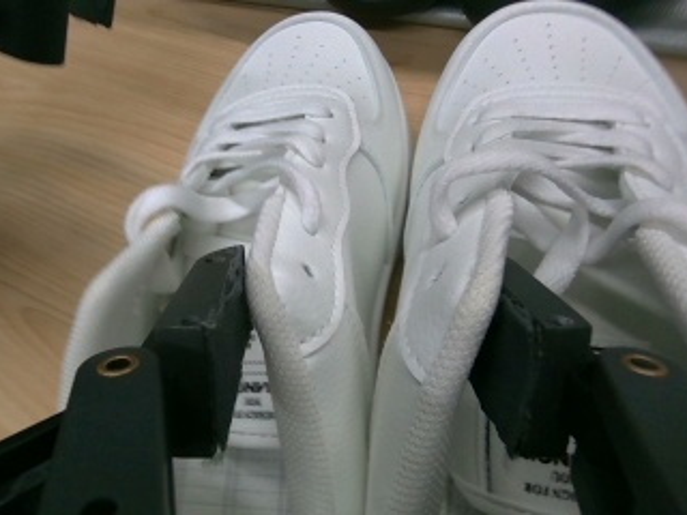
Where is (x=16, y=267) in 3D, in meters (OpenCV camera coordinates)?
(-0.182, 0.005, 0.247)

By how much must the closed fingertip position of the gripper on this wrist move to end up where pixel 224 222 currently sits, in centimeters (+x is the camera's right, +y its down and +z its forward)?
(-3.5, -1.6, 1.6)

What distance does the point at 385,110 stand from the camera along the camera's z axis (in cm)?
18.7

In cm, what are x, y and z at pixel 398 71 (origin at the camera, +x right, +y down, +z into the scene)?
(3.0, -10.4, 26.4)

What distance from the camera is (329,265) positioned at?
0.323 feet

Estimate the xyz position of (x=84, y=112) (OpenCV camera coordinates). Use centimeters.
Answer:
(-17.3, -9.7, 30.0)

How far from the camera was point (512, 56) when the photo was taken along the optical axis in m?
0.179

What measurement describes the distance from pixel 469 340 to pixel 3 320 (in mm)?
249

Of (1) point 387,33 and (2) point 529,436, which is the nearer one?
(2) point 529,436

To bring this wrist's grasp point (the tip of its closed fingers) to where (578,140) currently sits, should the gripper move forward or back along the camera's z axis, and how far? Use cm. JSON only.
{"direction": "forward", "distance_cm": 2.7}

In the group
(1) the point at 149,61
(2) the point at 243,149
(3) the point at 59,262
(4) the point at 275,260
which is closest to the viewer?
(4) the point at 275,260

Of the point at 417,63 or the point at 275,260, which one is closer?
the point at 275,260

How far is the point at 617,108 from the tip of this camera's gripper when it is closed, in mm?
113

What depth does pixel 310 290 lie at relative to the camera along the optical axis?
9.4cm

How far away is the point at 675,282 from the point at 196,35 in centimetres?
32.2

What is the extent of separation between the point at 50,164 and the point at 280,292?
0.267 m

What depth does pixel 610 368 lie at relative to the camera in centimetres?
6.7

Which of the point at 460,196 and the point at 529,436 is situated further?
the point at 460,196

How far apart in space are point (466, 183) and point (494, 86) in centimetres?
6.6

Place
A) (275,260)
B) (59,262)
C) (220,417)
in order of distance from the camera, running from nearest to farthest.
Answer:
(220,417), (275,260), (59,262)

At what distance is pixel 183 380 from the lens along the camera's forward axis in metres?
0.070

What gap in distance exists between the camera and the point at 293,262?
0.312 feet

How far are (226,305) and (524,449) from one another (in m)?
0.052

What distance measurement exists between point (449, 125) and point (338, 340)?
107 millimetres

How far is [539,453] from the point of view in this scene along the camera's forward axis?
7.4cm

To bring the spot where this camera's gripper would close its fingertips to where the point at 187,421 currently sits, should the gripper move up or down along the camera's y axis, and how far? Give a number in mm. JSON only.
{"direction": "down", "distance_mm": 19}

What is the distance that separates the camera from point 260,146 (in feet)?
0.489
